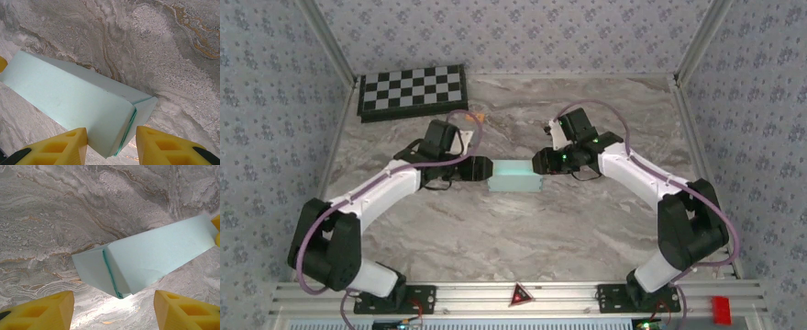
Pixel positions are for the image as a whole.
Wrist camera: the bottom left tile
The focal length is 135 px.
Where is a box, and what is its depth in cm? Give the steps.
Pixel: (155, 254)
Opposite edges: (141, 233), (157, 280)
Span in pixels = sqrt((157 - 141)^2 + (280 - 233)^2) = 50 px
Real span: about 3.9 cm
Distance from the camera = focal length * real span / span in pixels = 135 * 3.9 / 50 = 10.5 cm
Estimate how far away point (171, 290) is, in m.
0.28
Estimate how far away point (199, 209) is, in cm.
35.6
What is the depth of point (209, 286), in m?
0.35
